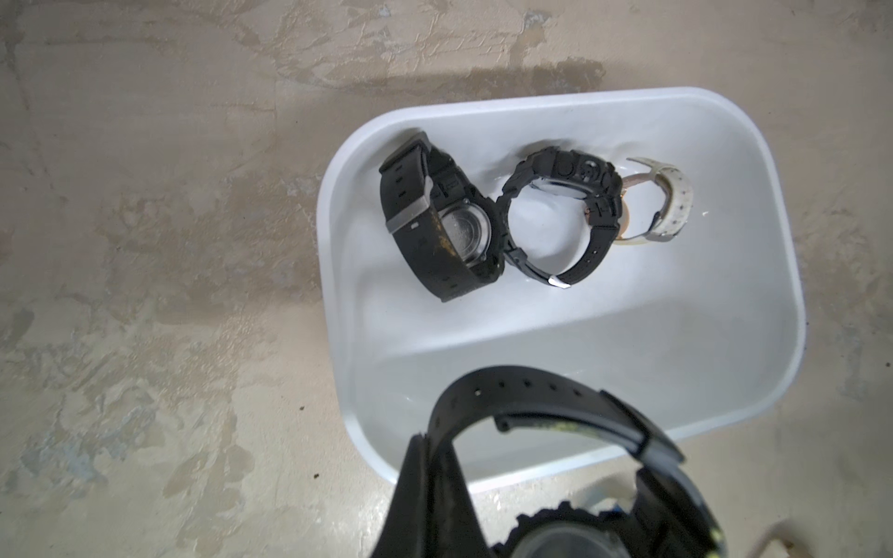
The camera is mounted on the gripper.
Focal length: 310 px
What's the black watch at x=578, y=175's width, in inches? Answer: 3.0
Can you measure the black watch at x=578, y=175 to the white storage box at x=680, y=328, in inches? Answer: 5.5
